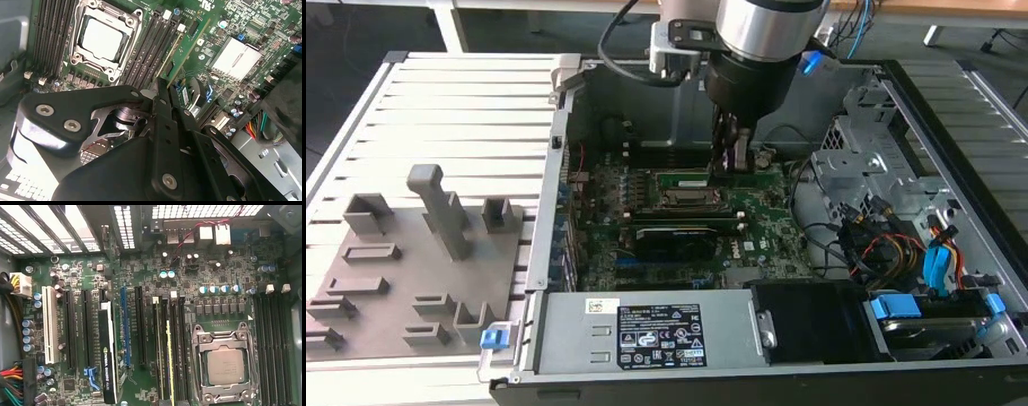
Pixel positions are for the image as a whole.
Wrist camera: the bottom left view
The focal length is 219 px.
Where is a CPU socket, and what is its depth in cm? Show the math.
Position in the image: (224, 367)
Edges: (223, 331), (226, 402)
Size in the image = sqrt((226 - 223)^2 + (402 - 331)^2) = 71 px
Real size: about 8.4 cm
Distance from the camera = focal length * real size / size in the image = 219 * 8.4 / 71 = 25.9 cm
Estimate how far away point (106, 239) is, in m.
0.19
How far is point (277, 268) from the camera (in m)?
0.27
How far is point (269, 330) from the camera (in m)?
0.27
